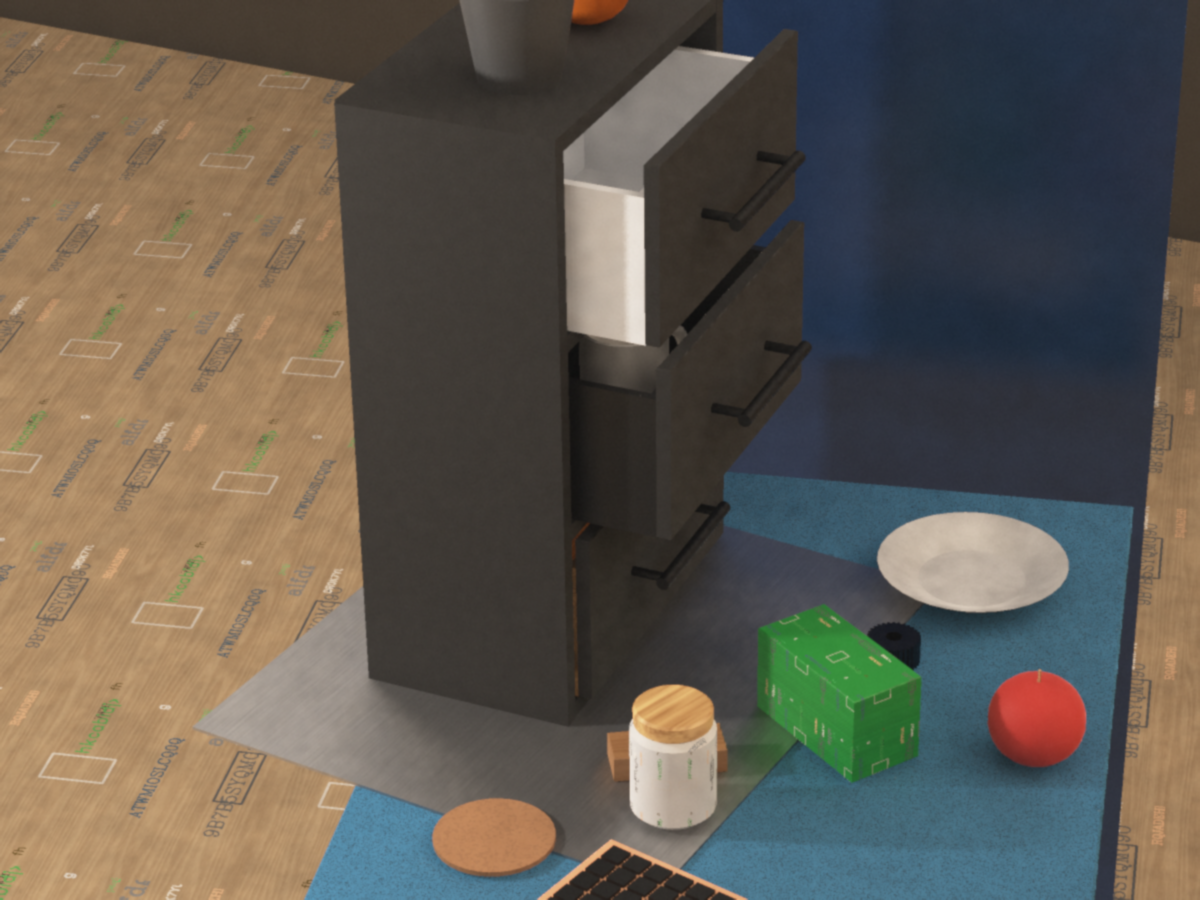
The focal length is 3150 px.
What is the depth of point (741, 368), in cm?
246.1
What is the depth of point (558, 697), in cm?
247.7
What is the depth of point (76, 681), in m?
4.266
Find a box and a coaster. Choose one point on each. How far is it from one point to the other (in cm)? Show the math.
Box: pixel (839, 692), depth ≈ 239.2 cm
Coaster: pixel (494, 837), depth ≈ 235.5 cm
Gap across the image ≈ 28.2 cm
Depth gap = 239.2 − 235.5 = 3.7 cm
Total distance = √(gap across the image² + depth gap²) = √(28.2² + 3.7²) = 28.4 cm
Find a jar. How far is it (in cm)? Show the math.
Pixel: (673, 757)
Edges: (673, 685), (673, 829)
Size in the image = 829 − 685 = 144 px
True size ≈ 10.8 cm
Depth = focal length × true size ÷ size in the image = 3150 × 10.8 ÷ 144 = 236.2 cm
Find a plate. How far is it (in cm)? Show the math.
Pixel: (973, 562)
Edges: (878, 555), (1068, 569)
Size in the image = √((1068 − 878)² + (569 − 555)²) = 191 px
True size ≈ 15.9 cm
Depth = focal length × true size ÷ size in the image = 3150 × 15.9 ÷ 191 = 262.2 cm
